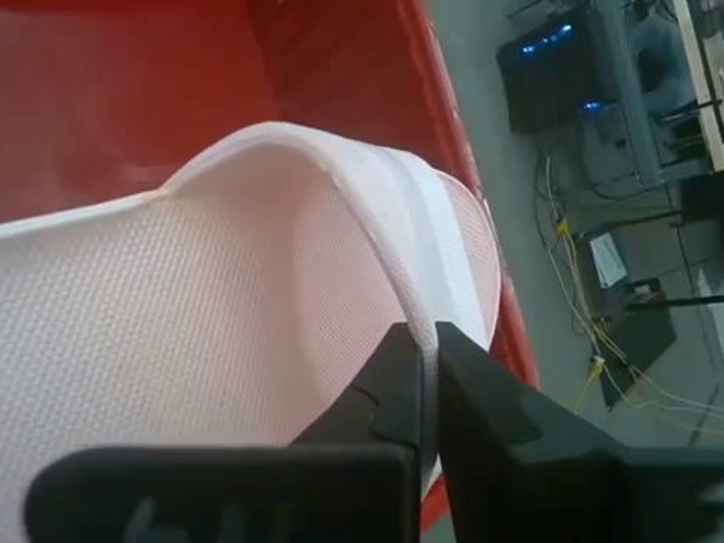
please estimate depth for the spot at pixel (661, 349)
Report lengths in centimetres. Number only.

349

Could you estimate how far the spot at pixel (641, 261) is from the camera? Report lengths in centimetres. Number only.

314

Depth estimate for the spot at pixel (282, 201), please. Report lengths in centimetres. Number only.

15

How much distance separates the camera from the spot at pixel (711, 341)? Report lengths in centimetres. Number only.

410

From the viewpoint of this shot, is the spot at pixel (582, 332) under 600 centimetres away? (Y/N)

Y

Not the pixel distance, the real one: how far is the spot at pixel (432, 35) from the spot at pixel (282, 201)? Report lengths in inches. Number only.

11

